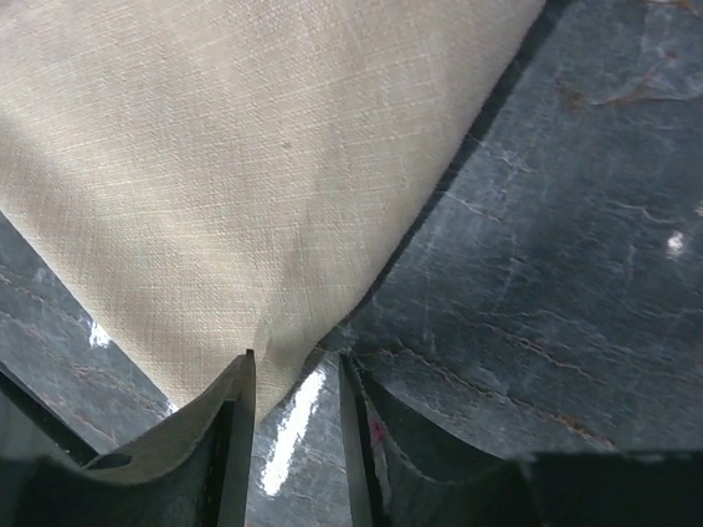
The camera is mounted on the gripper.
Give the straight-line distance between the cloth at (x=215, y=164) and the tool tip. (Unit: centimeters) -> 6.5 cm
